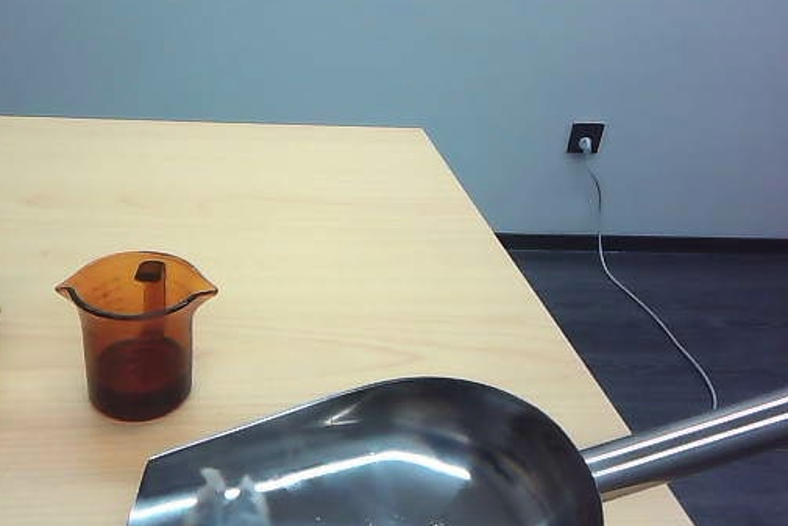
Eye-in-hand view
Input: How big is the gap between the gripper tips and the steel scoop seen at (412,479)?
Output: 0.199 m.
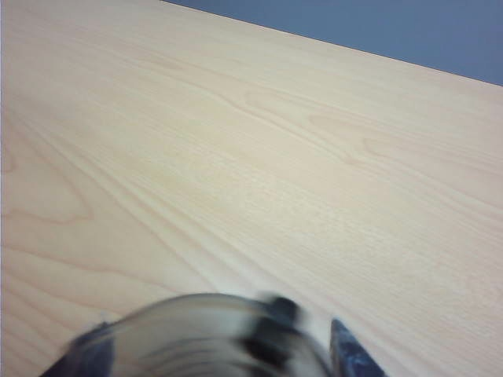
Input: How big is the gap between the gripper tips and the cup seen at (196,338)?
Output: 0.052 m.
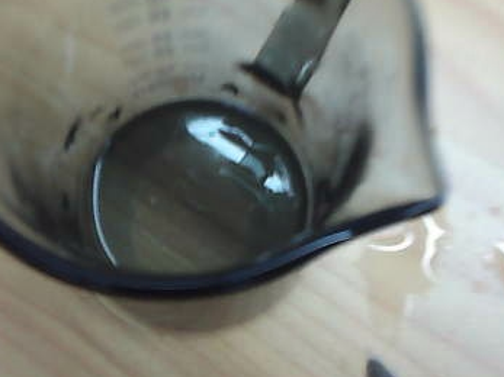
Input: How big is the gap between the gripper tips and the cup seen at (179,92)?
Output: 0.062 m.
